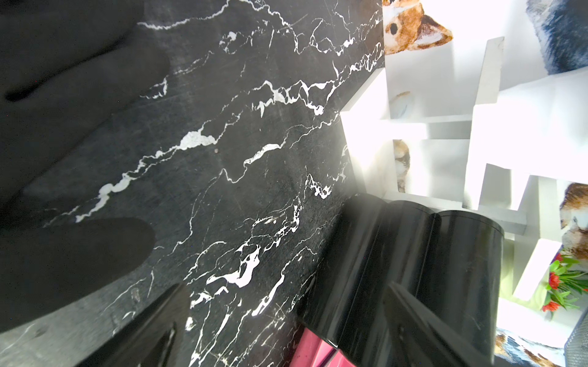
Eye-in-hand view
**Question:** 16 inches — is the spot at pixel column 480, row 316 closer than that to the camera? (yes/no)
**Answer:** yes

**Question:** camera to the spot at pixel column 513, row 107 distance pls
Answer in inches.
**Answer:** Around 9.6 inches.

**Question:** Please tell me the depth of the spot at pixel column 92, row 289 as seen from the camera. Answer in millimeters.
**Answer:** 92 millimeters, roughly.

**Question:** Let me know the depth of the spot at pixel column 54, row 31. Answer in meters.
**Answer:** Its depth is about 0.086 meters.

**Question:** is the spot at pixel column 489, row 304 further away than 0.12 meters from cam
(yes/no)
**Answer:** yes

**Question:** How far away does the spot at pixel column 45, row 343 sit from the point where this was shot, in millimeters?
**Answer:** Around 109 millimeters.

